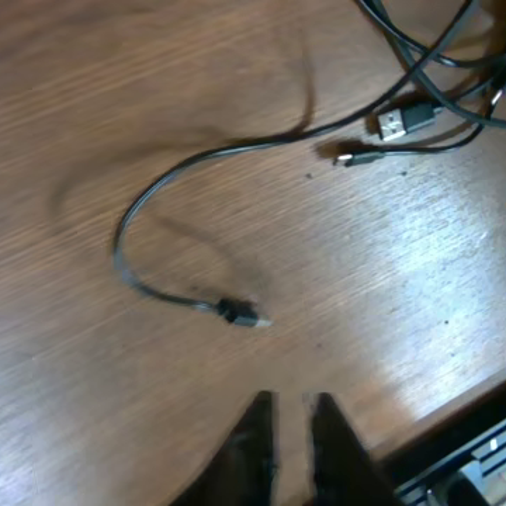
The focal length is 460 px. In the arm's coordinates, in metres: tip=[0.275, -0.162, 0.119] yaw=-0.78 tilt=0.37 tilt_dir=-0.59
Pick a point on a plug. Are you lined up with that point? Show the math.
Plug: pixel (238, 311)
Going straight down, the gripper lands at: (198, 223)
Error right in the image ≈ 0.016 m
Error up in the image ≈ -0.047 m
Image right, in the arm's axes = (cos(yaw), sin(yaw)) = (cos(-0.78), sin(-0.78)) = (0.711, -0.703)
Image up, in the arm's axes = (-sin(yaw), cos(yaw)) = (0.703, 0.711)
Move = error right × image right + error up × image up = 0.016 × (0.711, -0.703) + (-0.047) × (0.703, 0.711) = (-0.022, -0.045) m
Target = tip + move = (0.275, -0.162) + (-0.022, -0.045) = (0.253, -0.207) m
Length of the move = √((-0.022)² + (-0.045)²) = 0.050 m
Lined up (within 0.02 m)? 0.050 ≥ 0.02, so no
